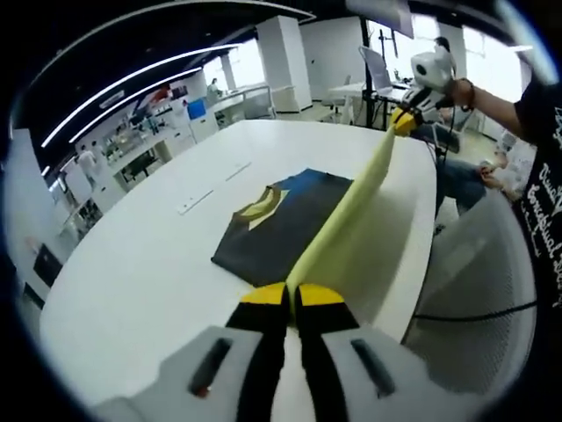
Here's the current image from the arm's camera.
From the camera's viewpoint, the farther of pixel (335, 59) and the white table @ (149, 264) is pixel (335, 59).
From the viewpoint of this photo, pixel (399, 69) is 2.48 meters away.
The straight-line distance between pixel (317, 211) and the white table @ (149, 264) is 0.43 meters.
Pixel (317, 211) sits 0.39 meters from the camera.
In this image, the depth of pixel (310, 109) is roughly 3.87 meters.
